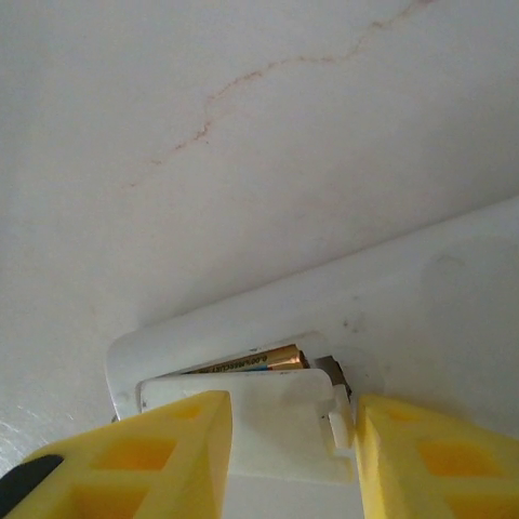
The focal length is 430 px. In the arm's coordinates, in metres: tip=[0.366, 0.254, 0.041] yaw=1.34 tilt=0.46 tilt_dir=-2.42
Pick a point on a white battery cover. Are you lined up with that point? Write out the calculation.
White battery cover: pixel (269, 415)
Going straight down, the gripper lands at: (293, 411)
Gap right in the image: about -0.006 m
Gap up in the image: about -0.002 m
Image right, in the arm's axes = (cos(yaw), sin(yaw)) = (cos(1.34), sin(1.34)) = (0.229, 0.973)
Image up, in the arm's axes = (-sin(yaw), cos(yaw)) = (-0.973, 0.229)
Move = gap right * image right + gap up * image up = -0.006 * (0.229, 0.973) + (-0.002) * (-0.973, 0.229) = (0.001, -0.006) m
Target = tip + move = (0.366, 0.254) + (0.001, -0.006) = (0.367, 0.248) m
Length of the move = sqrt(0.001^2 + (-0.006)^2) = 0.006 m
Lined up (within 0.02 m)? 0.006 < 0.02, so yes
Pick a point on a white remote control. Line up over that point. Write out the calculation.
White remote control: pixel (452, 293)
Going straight down, the gripper lands at: (293, 411)
Gap right in the image: about 0.030 m
Gap up in the image: about 0.029 m
Image right, in the arm's axes = (cos(yaw), sin(yaw)) = (cos(1.34), sin(1.34)) = (0.229, 0.973)
Image up, in the arm's axes = (-sin(yaw), cos(yaw)) = (-0.973, 0.229)
Move = gap right * image right + gap up * image up = 0.030 * (0.229, 0.973) + 0.029 * (-0.973, 0.229) = (-0.021, 0.036) m
Target = tip + move = (0.366, 0.254) + (-0.021, 0.036) = (0.345, 0.290) m
Length of the move = sqrt((-0.021)^2 + 0.036^2) = 0.042 m
Lined up before moving (within 0.02 m)? 0.042 >= 0.02, so no
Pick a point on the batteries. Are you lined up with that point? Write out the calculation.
Batteries: pixel (258, 360)
Going straight down, the gripper lands at: (293, 411)
Gap right in the image: about -0.012 m
Gap up in the image: about 0.007 m
Image right, in the arm's axes = (cos(yaw), sin(yaw)) = (cos(1.34), sin(1.34)) = (0.229, 0.973)
Image up, in the arm's axes = (-sin(yaw), cos(yaw)) = (-0.973, 0.229)
Move = gap right * image right + gap up * image up = -0.012 * (0.229, 0.973) + 0.007 * (-0.973, 0.229) = (-0.010, -0.010) m
Target = tip + move = (0.366, 0.254) + (-0.010, -0.010) = (0.356, 0.244) m
Length of the move = sqrt((-0.010)^2 + (-0.010)^2) = 0.014 m
Lined up (within 0.02 m)? 0.014 < 0.02, so yes
